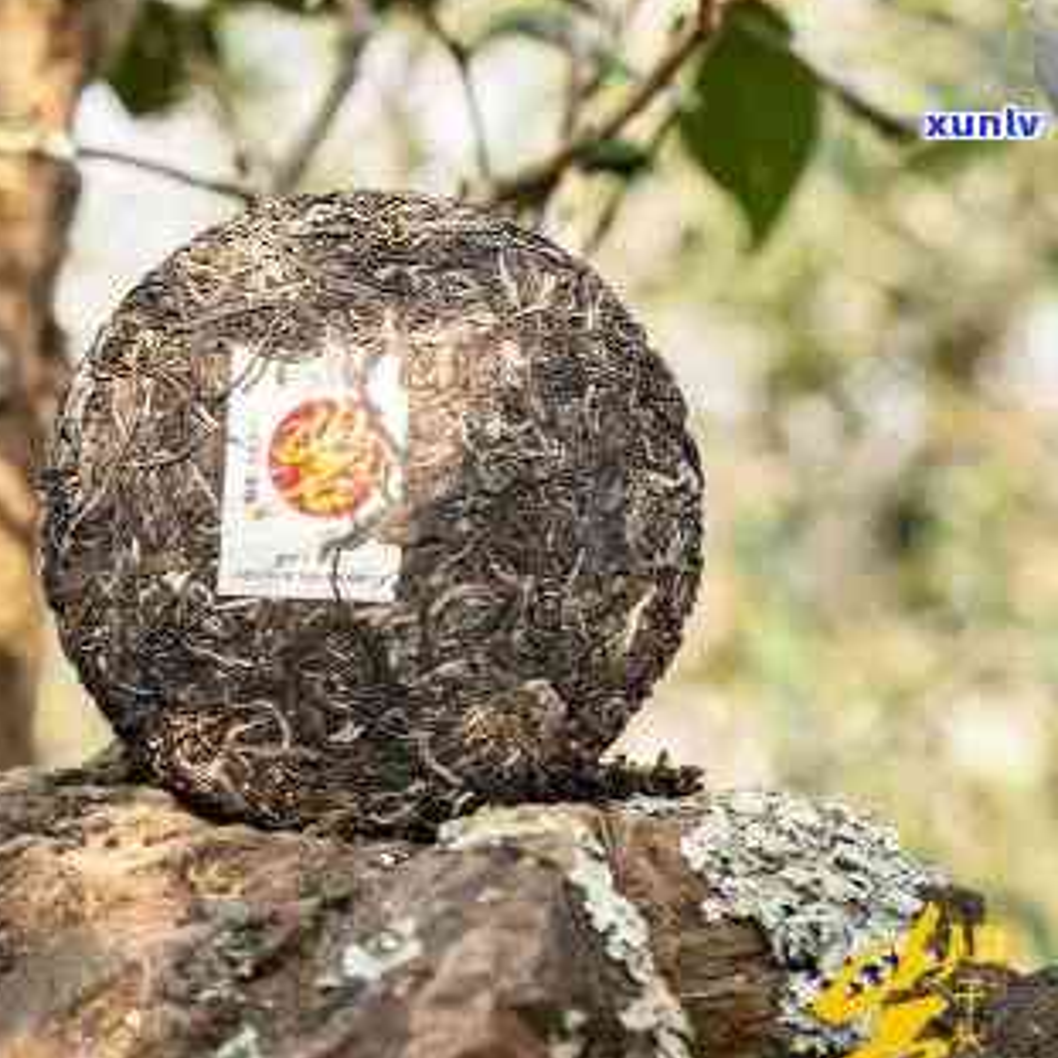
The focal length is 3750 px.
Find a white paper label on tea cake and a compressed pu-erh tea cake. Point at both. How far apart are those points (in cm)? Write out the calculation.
White paper label on tea cake: at (311, 477), depth ≈ 115.0 cm
Compressed pu-erh tea cake: at (372, 515), depth ≈ 114.5 cm
Gap across the image ≈ 2.2 cm
Depth gap = 115.0 - 114.5 = 0.5 cm
Distance = √(gap across the image² + depth gap²) = √(2.2² + 0.5²) = 2.3 cm
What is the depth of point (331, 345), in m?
1.17
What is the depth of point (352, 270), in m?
1.19
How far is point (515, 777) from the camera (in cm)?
114.0
